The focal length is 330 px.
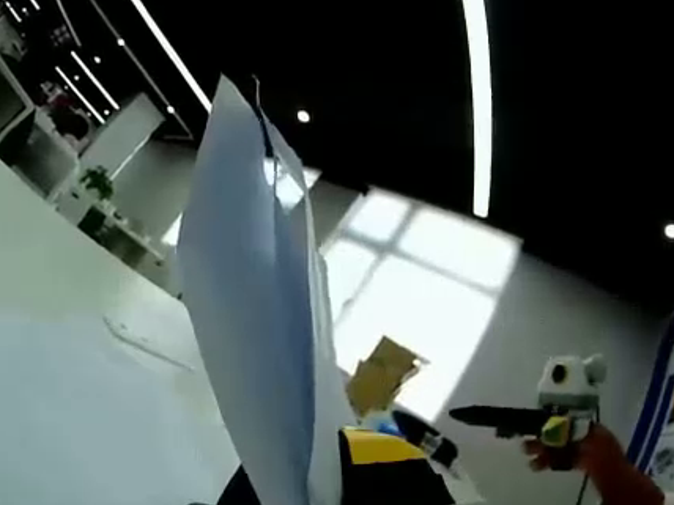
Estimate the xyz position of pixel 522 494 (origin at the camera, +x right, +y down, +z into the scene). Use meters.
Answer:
(1.341, 1.682, 1.601)

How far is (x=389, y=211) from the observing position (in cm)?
337.3

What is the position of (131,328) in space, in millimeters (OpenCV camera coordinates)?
(-276, 98, 376)

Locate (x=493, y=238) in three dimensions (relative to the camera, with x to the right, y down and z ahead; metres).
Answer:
(1.461, -0.148, 2.855)

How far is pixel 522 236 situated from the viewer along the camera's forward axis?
277.7 cm

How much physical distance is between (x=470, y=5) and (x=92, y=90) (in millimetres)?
7238

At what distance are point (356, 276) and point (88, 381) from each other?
291.1cm

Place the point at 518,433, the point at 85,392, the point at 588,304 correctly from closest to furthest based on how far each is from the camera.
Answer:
the point at 85,392, the point at 518,433, the point at 588,304

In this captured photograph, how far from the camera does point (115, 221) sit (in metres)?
2.63

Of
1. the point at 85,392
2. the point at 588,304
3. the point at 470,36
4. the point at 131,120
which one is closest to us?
the point at 85,392

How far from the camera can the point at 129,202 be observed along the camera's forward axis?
17.132 feet

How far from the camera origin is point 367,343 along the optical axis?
2673 millimetres

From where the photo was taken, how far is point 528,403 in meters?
2.00

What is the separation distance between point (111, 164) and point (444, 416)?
5838 mm

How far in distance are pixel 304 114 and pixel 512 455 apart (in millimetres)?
3402

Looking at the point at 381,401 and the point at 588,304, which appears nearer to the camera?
the point at 381,401

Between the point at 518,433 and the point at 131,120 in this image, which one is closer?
the point at 518,433

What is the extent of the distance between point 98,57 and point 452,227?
23.314 ft

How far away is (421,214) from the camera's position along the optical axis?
3.24 m

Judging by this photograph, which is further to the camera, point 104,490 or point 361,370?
point 361,370

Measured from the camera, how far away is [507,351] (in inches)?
89.48

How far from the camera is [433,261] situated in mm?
2909

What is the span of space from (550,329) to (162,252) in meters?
4.53
